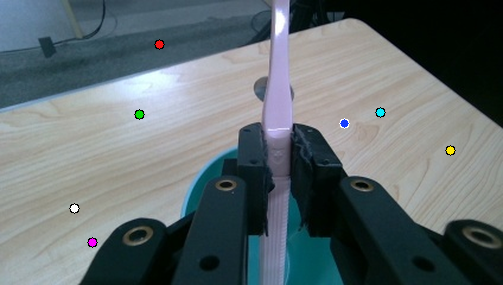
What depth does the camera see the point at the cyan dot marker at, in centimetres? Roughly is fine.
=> 32 centimeters
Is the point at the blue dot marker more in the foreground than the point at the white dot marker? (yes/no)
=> no
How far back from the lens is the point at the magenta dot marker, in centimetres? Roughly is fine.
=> 18 centimeters
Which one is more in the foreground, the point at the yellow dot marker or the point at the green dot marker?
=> the point at the green dot marker
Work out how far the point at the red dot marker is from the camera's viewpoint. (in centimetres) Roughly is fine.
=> 126 centimeters
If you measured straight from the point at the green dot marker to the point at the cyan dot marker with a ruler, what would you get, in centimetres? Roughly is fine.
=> 28 centimeters
